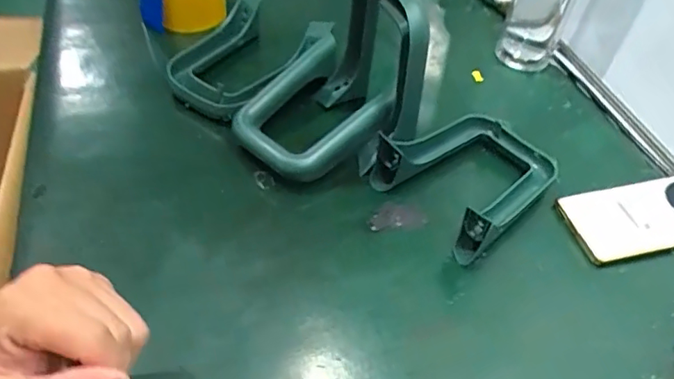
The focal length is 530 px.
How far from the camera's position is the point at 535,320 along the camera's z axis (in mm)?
421

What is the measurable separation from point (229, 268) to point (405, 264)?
0.145 metres

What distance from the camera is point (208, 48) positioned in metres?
0.590

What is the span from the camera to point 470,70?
0.655 meters

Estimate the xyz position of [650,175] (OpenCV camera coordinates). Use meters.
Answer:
(0.320, -0.014, 0.543)

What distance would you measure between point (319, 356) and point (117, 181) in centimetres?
25.5

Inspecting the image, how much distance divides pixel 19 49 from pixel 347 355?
0.478 m

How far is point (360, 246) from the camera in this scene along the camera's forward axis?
1.483ft

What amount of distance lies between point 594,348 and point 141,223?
14.89 inches

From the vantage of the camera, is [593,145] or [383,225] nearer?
[383,225]

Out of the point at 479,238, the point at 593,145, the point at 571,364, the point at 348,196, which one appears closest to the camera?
the point at 571,364

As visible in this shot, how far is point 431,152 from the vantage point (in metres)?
0.524

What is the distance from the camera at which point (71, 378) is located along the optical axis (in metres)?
0.288

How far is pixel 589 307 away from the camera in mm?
435

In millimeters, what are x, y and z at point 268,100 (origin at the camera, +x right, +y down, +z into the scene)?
(-69, -89, 531)

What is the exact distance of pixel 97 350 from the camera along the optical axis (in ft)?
0.930

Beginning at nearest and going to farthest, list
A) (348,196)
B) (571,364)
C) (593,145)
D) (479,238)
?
(571,364)
(479,238)
(348,196)
(593,145)

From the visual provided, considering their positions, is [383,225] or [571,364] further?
[383,225]

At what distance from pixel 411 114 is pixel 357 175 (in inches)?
3.00

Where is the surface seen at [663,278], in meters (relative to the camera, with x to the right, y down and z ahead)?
(0.282, 0.077, 0.457)

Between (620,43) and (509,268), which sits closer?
(509,268)

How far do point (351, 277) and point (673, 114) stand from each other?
418 millimetres

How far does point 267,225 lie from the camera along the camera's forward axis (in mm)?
460
